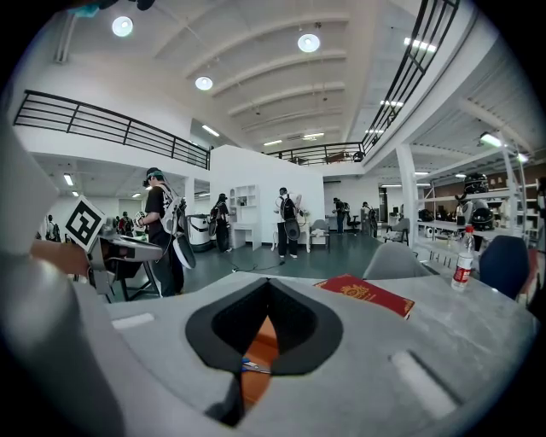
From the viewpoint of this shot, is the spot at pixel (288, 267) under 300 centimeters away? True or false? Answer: true
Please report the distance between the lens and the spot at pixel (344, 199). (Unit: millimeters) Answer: 5077 millimeters
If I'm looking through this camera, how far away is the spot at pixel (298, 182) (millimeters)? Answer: 3486 millimeters
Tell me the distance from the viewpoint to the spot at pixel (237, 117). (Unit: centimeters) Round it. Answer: 572 centimeters
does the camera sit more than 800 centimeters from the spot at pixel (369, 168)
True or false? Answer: false
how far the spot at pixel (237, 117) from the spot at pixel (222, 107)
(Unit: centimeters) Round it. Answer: 94 centimeters
